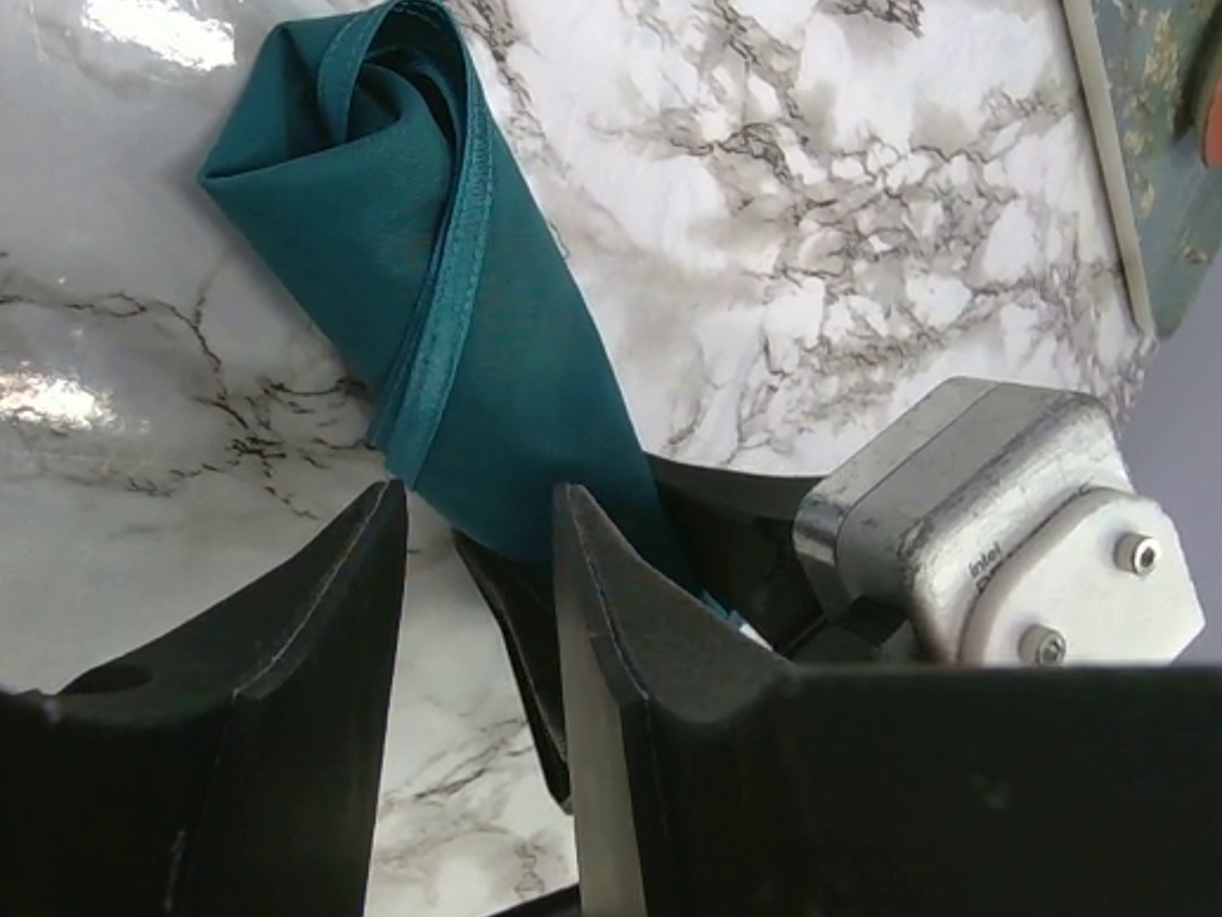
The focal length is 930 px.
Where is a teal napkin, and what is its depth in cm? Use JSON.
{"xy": [360, 161], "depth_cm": 18.1}
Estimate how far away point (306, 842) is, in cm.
8.2
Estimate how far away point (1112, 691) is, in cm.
3.3
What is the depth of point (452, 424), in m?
0.207
